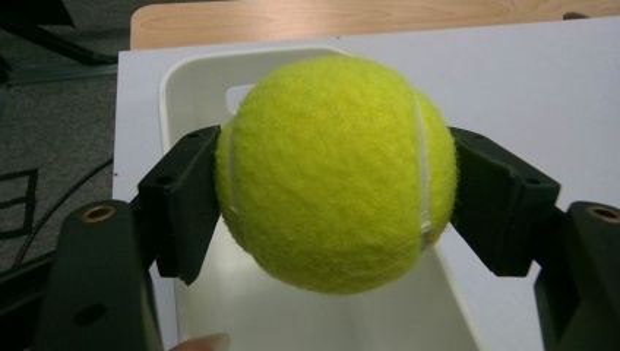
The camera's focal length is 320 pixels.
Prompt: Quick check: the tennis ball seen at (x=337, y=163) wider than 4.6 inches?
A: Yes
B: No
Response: B

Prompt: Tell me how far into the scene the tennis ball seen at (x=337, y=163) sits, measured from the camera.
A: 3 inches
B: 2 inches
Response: B

